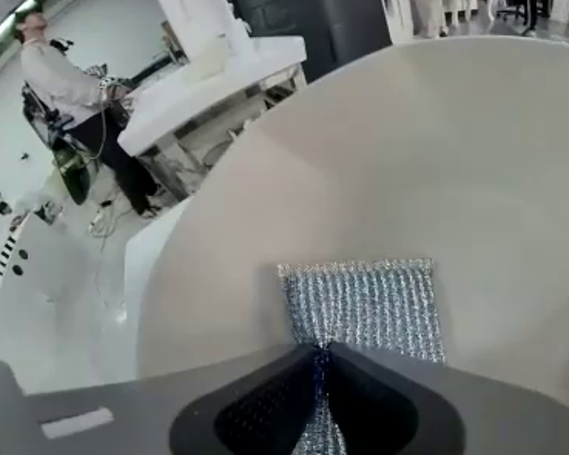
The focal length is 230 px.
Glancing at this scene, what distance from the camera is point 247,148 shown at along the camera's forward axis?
0.149 m

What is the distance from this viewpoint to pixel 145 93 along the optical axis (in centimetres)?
86.5

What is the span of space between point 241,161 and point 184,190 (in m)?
0.544

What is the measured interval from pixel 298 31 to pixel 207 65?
1.255ft

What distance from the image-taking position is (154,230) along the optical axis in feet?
0.736

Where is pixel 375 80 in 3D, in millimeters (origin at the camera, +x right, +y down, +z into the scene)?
(58, -100, 134)

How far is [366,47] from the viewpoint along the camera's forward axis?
775 mm

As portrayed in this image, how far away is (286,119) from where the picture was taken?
14.9 centimetres

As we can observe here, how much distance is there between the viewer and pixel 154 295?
0.390ft

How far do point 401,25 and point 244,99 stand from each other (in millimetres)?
878

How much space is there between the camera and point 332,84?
13.9 centimetres

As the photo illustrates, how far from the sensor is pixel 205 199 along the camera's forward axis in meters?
0.141

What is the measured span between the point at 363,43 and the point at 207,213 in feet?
3.358

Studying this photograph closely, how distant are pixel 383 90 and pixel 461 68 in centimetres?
5.7

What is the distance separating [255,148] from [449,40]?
149mm

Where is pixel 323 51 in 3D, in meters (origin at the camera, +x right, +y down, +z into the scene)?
(0.128, -0.689, 0.776)

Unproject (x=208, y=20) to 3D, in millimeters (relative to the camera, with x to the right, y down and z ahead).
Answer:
(-382, -938, 863)

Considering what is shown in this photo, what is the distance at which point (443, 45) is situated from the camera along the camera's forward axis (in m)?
0.107
